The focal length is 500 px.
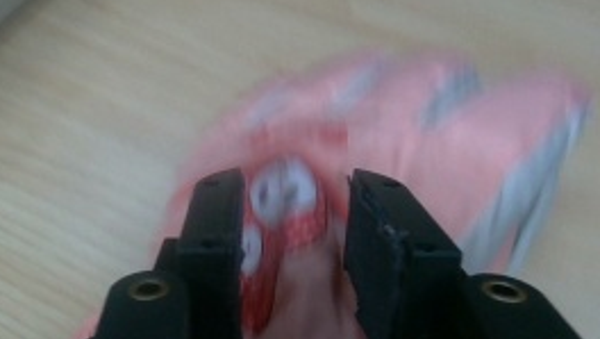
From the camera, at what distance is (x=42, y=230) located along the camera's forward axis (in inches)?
7.65

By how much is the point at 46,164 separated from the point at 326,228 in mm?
137

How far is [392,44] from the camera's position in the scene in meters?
0.27

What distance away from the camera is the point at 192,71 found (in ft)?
0.81

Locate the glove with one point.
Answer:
[401,133]

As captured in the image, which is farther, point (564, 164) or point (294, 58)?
point (294, 58)

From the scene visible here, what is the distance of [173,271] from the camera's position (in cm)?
7.8

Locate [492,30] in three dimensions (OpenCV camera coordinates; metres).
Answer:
(0.100, -0.073, 0.276)

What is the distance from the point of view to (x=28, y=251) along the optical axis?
189 mm

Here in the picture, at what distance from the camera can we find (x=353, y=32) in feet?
0.88

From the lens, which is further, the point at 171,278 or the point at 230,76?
the point at 230,76

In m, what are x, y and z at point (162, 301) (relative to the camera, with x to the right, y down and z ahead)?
(-0.019, 0.018, 0.065)

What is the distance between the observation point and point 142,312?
0.06 metres

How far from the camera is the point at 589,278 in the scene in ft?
0.66

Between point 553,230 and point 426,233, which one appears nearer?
point 426,233

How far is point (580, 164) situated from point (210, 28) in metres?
0.19

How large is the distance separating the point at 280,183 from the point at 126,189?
8.9cm

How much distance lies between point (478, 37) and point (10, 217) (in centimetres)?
24.5
